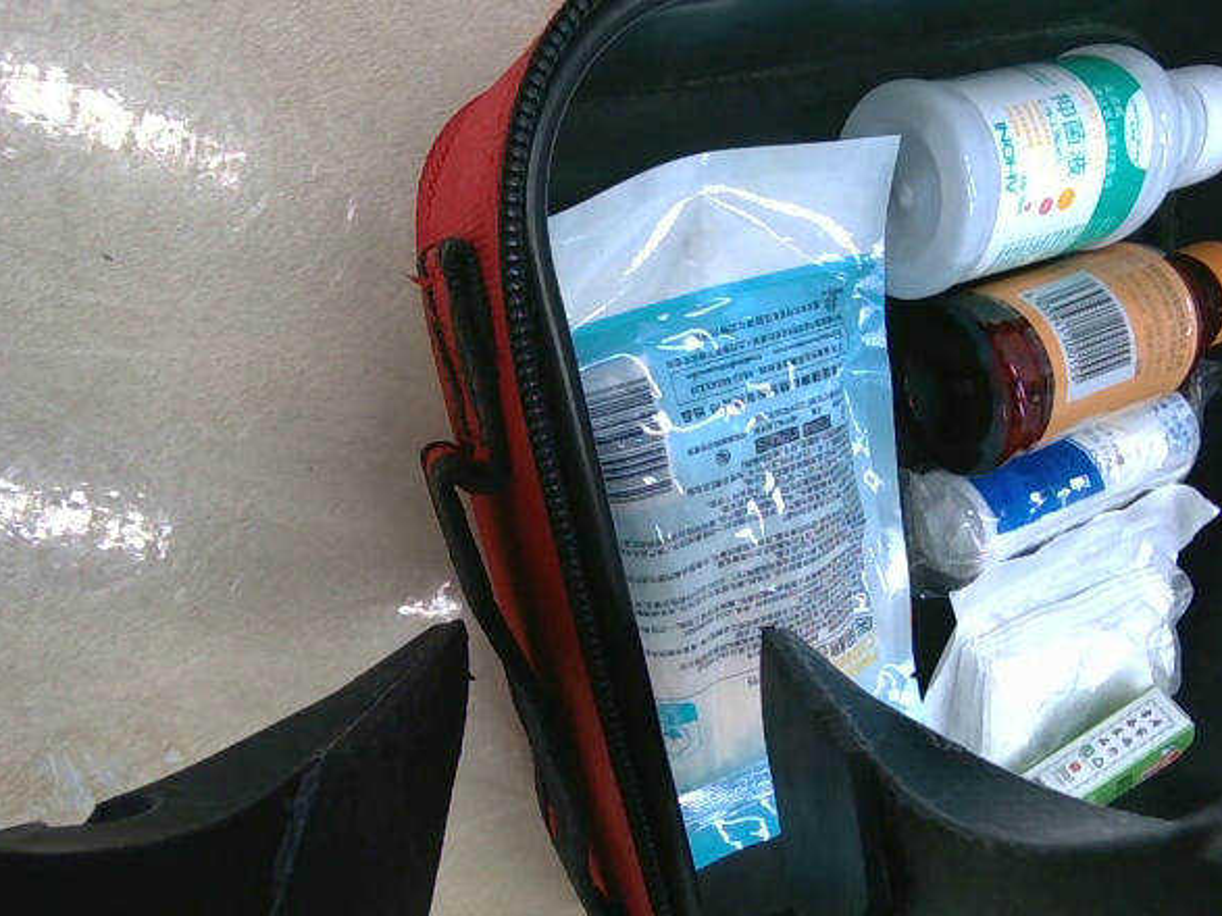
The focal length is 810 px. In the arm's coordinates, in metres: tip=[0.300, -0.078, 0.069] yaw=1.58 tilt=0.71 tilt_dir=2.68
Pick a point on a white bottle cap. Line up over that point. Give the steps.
White bottle cap: at (1210, 92)
Spot straight below the gripper: (611, 640)
Gap right in the picture ~ 0.154 m
Gap up in the picture ~ 0.113 m
Picture right, in the arm's axes = (cos(yaw), sin(yaw)) = (cos(1.58), sin(1.58)) = (-0.009, 1.000)
Picture up, in the arm's axes = (-sin(yaw), cos(yaw)) = (-1.000, -0.009)
Move = gap right * picture right + gap up * picture up = 0.154 * (-0.009, 1.000) + 0.113 * (-1.000, -0.009) = (-0.114, 0.153) m
New position = tip + move = (0.300, -0.078) + (-0.114, 0.153) = (0.186, 0.075) m
Distance to move = sqrt((-0.114)**2 + 0.153**2) = 0.191 m
Lined up before moving (within 0.02 m)? 0.191 >= 0.02, so no
